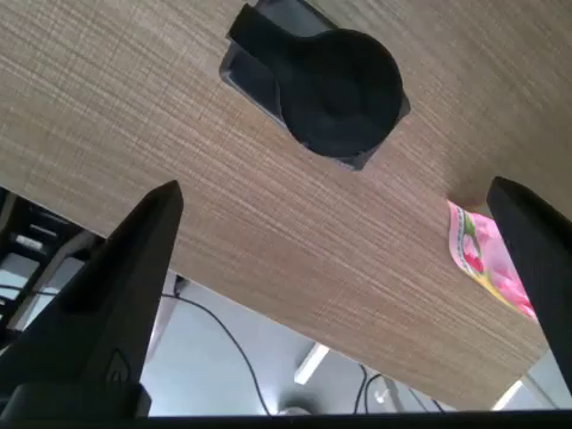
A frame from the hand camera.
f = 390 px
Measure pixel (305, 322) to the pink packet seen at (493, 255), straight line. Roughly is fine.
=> roughly 13 cm
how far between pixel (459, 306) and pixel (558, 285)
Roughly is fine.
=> roughly 22 cm
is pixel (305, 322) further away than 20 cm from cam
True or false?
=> true
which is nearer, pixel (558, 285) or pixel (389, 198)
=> pixel (558, 285)
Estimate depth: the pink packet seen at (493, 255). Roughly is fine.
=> roughly 22 cm
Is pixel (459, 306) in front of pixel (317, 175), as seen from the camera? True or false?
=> false
